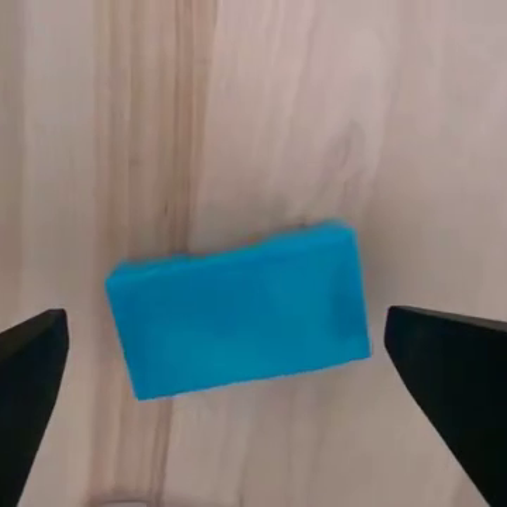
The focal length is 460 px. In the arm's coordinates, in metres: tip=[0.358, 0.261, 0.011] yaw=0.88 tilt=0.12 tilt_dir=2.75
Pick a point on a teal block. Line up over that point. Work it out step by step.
Teal block: at (237, 310)
Spot straight below the gripper: (233, 326)
Gap right in the image ≈ 0.000 m
Gap up in the image ≈ 0.004 m
Image right, in the arm's axes = (cos(yaw), sin(yaw)) = (cos(0.88), sin(0.88)) = (0.637, 0.771)
Image up, in the arm's axes = (-sin(yaw), cos(yaw)) = (-0.771, 0.637)
Move = gap right × image right + gap up × image up = 0.000 × (0.637, 0.771) + 0.004 × (-0.771, 0.637) = (-0.003, 0.003) m
Goal = tip + move = (0.358, 0.261) + (-0.003, 0.003) = (0.355, 0.264) m
Length of the move = √((-0.003)² + 0.003²) = 0.004 m
Lined up before moving (within 0.02 m)? 0.004 < 0.02, so yes
